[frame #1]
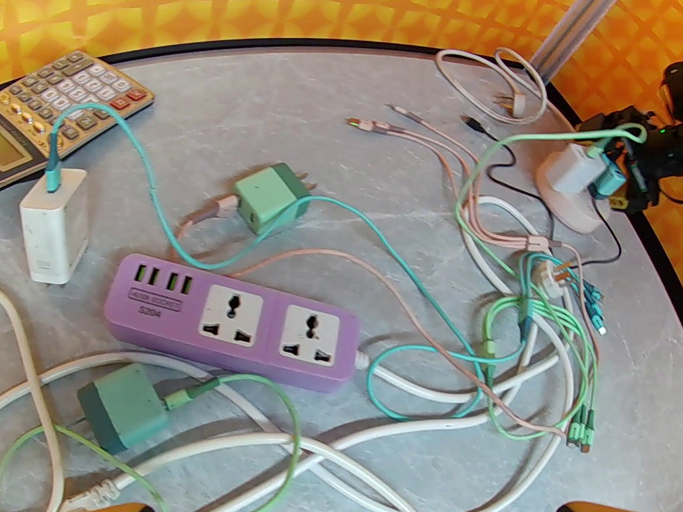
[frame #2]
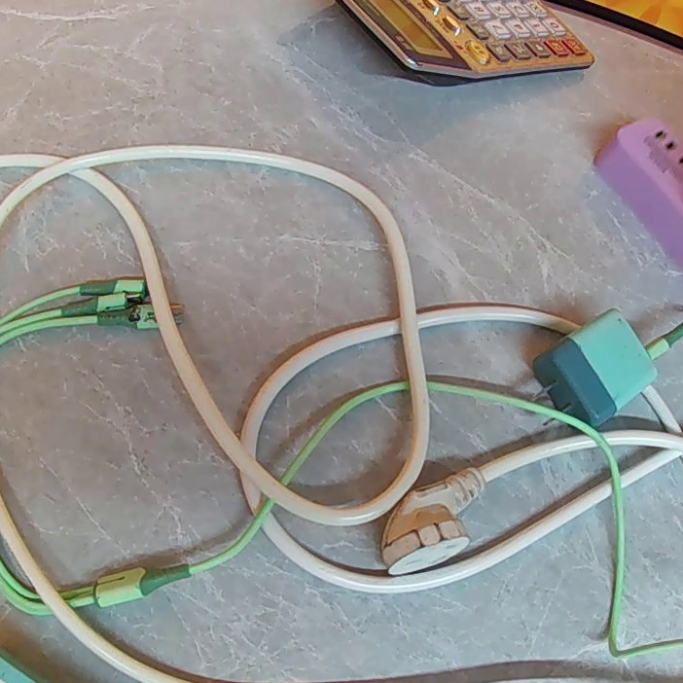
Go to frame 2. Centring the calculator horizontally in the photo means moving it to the left.
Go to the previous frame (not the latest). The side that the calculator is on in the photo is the left.
